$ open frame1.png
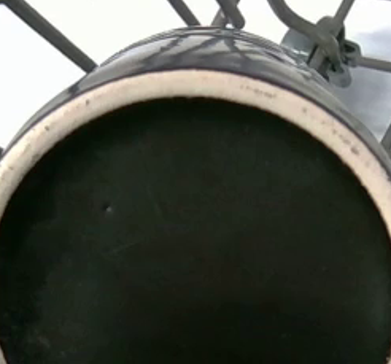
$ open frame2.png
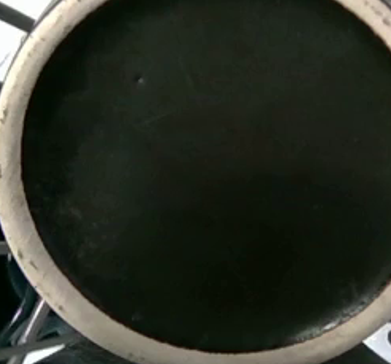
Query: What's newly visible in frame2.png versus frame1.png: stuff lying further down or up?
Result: down
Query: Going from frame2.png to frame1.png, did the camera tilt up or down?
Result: up
